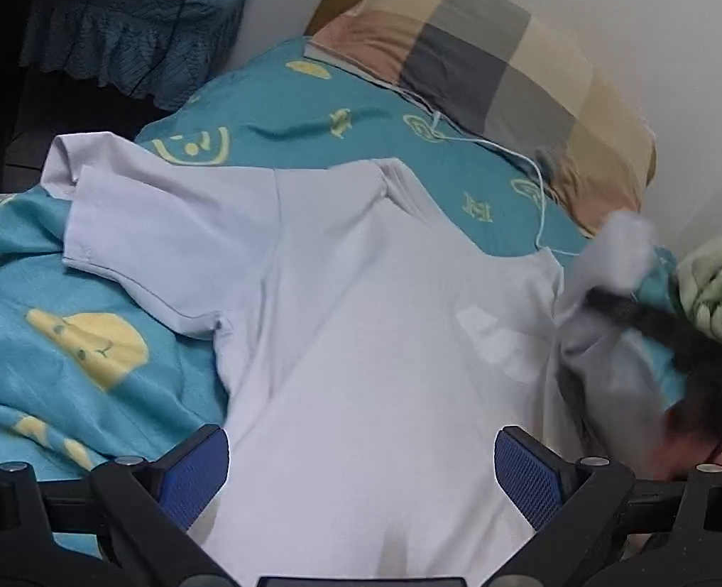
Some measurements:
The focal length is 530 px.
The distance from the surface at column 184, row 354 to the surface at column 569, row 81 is 37.1 inches.
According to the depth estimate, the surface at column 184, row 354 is 11.1 inches from the camera.
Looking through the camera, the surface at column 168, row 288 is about 11.5 inches away.
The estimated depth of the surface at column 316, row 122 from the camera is 22.2 inches.
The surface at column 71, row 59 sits 30.6 inches from the camera.
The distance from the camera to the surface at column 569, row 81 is 36.7 inches.
